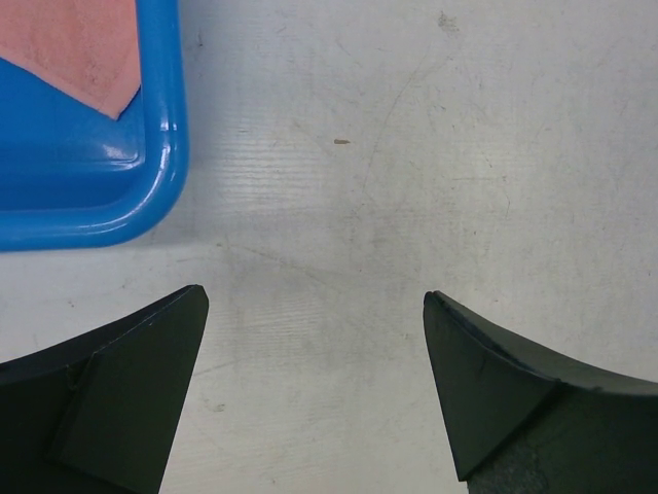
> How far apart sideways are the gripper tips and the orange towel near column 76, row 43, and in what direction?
To be in line with the orange towel near column 76, row 43, the fingertips should slide 16.4 centimeters to the left.
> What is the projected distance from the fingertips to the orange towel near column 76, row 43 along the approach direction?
The gripper's remaining advance to be level with the orange towel near column 76, row 43 is 19.1 centimeters.
